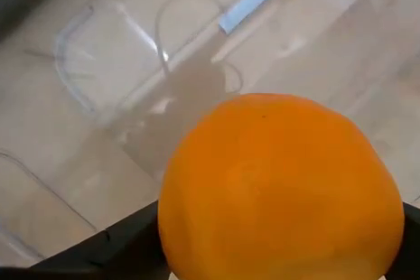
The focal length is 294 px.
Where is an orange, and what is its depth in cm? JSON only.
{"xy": [280, 201], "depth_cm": 6.7}
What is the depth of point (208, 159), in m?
0.07
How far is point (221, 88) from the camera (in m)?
0.17
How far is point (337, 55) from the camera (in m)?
0.18
